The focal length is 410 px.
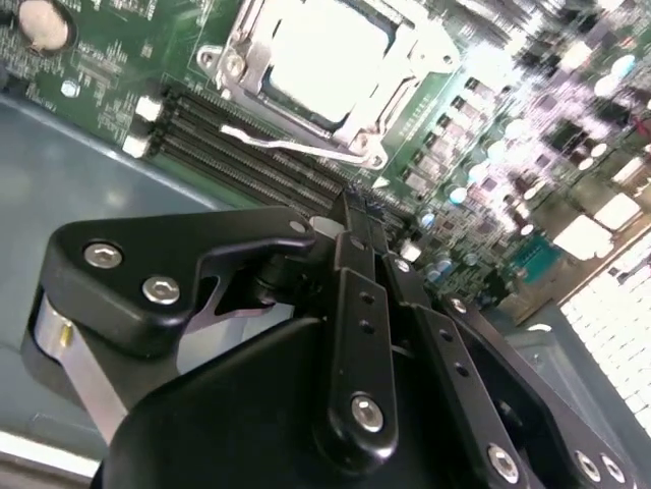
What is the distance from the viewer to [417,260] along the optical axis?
0.239 meters

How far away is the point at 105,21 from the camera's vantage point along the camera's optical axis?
177mm

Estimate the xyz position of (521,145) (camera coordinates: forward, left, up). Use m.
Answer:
(0.201, -0.099, 0.049)

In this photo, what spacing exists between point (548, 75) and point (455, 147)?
50 mm

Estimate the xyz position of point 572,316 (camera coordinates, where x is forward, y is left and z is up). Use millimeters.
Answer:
(200, -124, -37)

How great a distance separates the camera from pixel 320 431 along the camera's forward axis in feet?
0.200

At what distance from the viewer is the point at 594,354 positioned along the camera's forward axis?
0.594 ft

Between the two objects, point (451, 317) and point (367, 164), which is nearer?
point (451, 317)

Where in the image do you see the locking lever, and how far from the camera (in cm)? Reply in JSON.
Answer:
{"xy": [296, 148], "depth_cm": 20.4}

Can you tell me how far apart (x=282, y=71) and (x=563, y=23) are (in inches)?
4.74

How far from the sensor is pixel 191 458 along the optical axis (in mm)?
52

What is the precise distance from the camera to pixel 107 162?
0.647 ft

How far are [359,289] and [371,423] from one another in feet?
0.121

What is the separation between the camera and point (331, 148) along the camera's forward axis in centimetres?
20.3

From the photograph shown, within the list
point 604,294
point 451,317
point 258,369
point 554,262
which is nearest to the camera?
point 258,369

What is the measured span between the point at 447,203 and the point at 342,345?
164mm

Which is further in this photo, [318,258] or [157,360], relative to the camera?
[318,258]

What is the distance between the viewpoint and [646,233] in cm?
18.5
